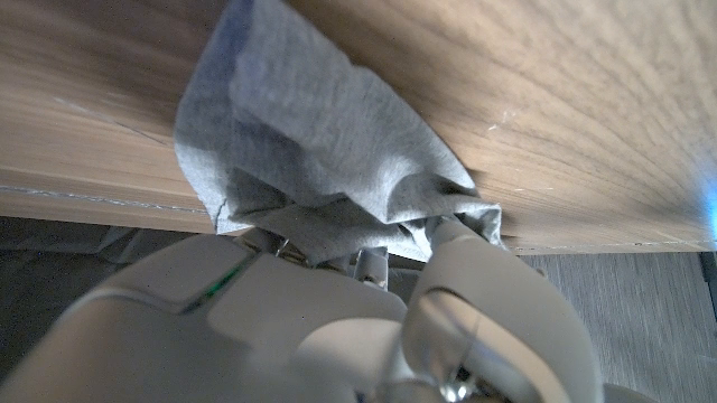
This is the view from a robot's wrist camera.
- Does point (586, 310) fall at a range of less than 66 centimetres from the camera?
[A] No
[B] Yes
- A
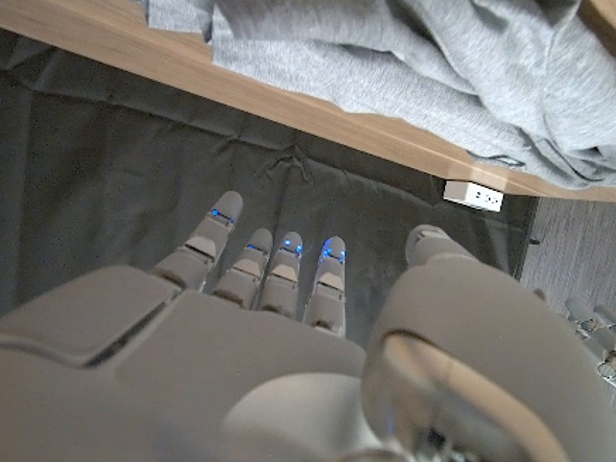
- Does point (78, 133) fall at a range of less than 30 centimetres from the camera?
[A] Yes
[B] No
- B
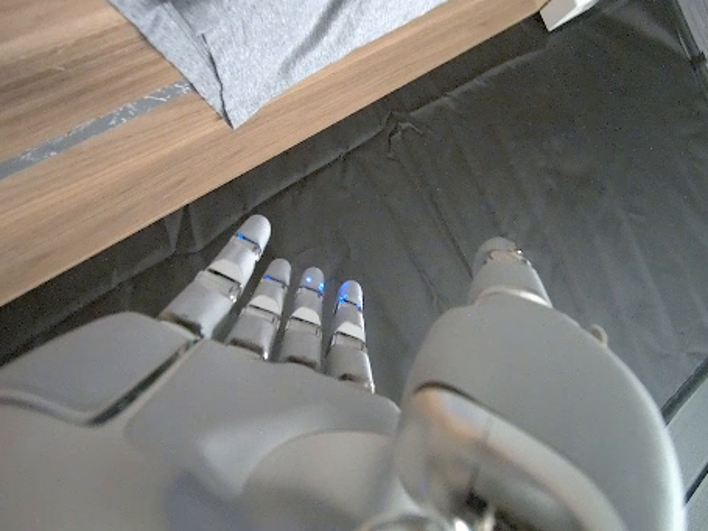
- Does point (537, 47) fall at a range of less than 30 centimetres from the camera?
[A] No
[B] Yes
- A
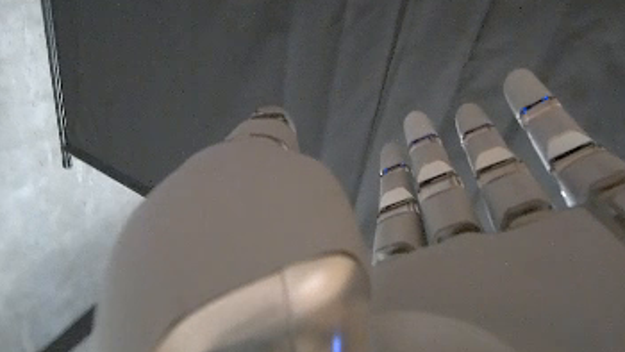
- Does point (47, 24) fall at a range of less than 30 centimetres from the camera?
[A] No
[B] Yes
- A
